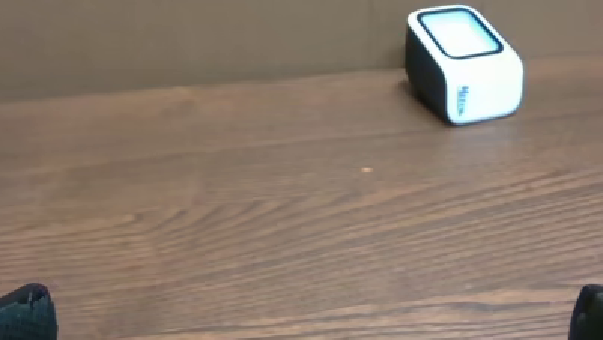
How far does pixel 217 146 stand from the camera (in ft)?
1.59

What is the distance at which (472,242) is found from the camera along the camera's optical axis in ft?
1.17

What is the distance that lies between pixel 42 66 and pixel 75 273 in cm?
37.3

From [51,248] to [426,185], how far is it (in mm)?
299

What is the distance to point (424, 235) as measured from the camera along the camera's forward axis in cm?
36.5

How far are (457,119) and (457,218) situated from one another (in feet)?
0.49

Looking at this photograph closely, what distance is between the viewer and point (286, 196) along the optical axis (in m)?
0.41

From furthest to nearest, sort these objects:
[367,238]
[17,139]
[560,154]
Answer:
1. [17,139]
2. [560,154]
3. [367,238]

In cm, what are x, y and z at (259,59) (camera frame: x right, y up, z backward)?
(-5.4, 14.2, -62.2)

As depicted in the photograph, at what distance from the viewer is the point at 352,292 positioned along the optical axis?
1.059 feet

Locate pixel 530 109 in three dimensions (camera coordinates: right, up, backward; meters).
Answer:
(0.247, 0.066, -0.521)

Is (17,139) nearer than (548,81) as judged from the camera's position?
Yes

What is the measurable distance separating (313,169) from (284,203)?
55 mm

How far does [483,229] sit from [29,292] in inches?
13.12

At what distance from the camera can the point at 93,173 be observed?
0.45 meters

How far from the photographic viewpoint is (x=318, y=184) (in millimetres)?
424

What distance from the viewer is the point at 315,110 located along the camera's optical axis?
1.770 ft

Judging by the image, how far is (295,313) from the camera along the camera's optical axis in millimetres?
311

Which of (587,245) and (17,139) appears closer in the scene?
(587,245)

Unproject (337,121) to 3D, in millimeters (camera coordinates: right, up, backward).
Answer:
(38, 52, -517)

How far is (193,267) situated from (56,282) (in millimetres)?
94

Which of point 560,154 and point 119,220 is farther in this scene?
point 560,154

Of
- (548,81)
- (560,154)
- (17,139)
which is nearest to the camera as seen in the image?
(560,154)
